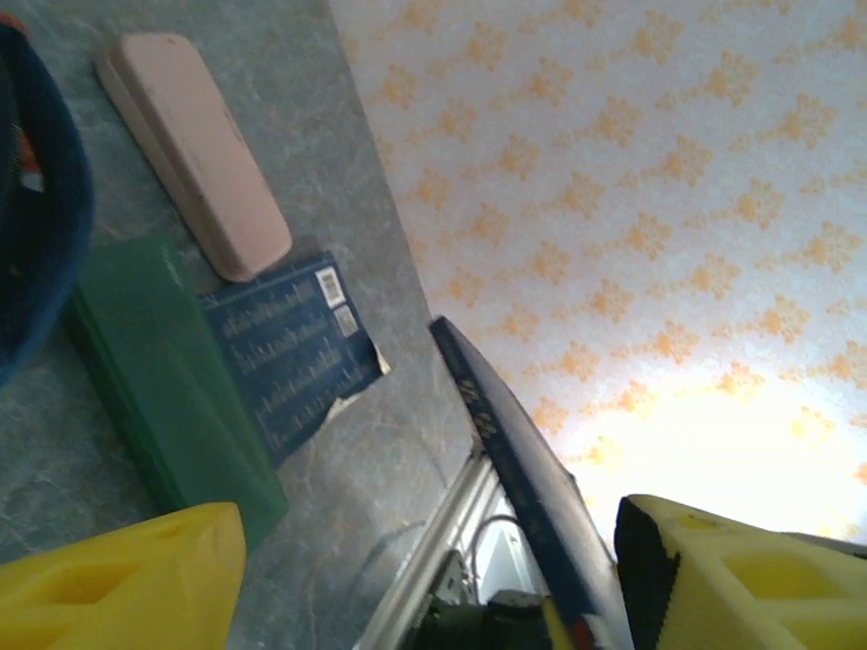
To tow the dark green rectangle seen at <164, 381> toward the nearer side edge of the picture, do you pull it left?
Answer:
yes
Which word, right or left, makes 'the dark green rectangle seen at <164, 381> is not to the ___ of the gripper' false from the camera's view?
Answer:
left
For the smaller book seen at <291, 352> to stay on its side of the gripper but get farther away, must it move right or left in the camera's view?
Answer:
left
